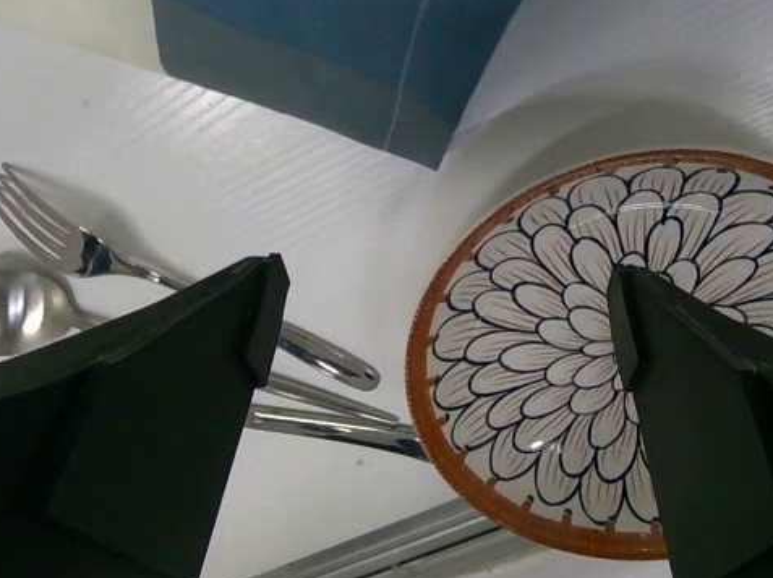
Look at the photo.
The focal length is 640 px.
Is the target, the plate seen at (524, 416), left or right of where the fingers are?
It's right for the plate.
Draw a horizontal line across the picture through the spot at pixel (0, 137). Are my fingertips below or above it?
In the picture, the fingertips are below the spot at pixel (0, 137).
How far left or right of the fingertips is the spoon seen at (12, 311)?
Close to 20.0 centimetres left.
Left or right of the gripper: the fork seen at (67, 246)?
left
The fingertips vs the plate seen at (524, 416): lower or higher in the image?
The fingertips are higher in the image.
